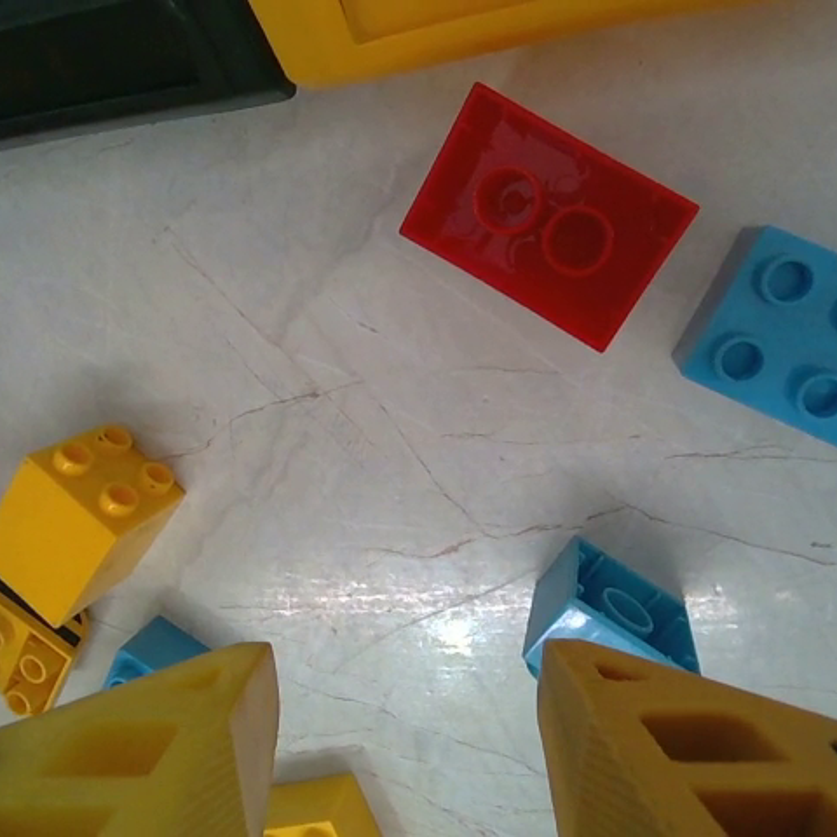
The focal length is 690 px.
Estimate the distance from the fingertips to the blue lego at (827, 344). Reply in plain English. 10 centimeters, roughly.
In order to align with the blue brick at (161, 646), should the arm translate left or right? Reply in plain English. Pretty sure it's left.
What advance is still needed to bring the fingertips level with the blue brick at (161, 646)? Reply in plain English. Approx. 8 centimeters.
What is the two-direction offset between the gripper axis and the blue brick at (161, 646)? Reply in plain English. Move the gripper 7 centimeters to the left and 8 centimeters down.
